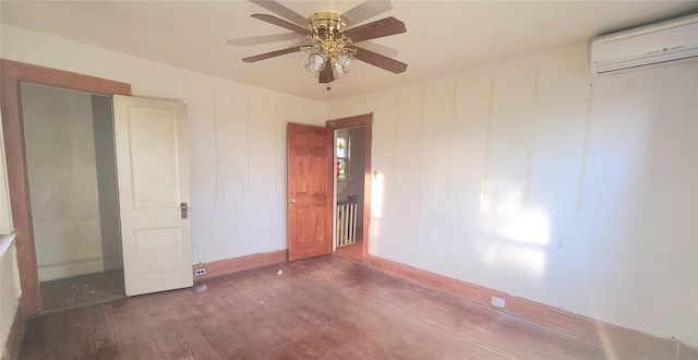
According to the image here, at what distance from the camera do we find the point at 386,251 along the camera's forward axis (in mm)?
3990

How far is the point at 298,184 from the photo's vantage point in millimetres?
4375

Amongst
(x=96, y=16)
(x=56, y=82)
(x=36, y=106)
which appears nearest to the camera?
(x=96, y=16)

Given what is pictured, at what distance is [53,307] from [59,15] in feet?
8.83

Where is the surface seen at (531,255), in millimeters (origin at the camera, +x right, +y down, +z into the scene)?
(1802, 748, 2752)

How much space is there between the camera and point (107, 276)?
362 cm

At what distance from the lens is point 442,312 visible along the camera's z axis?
2861mm

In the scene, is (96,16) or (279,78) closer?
(96,16)

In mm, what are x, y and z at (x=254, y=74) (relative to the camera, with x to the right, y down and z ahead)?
(-1160, -1295, 3432)

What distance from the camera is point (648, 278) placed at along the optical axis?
7.23 feet

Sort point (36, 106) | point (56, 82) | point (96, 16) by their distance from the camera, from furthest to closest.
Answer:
point (36, 106) → point (56, 82) → point (96, 16)

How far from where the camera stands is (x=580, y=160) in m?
2.46

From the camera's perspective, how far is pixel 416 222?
364 cm

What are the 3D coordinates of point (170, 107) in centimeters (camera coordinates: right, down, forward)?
(-199, -81, 311)

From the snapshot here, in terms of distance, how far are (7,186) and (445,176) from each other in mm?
4112

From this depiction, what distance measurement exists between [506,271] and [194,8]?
3.63 metres

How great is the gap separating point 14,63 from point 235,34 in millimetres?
1931

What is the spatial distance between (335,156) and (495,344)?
10.9 feet

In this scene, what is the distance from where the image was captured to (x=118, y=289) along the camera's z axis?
3.22 metres

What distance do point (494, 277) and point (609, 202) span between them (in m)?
1.25

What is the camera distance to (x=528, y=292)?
2773mm

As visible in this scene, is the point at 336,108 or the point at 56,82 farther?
the point at 336,108

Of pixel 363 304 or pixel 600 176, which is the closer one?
pixel 600 176
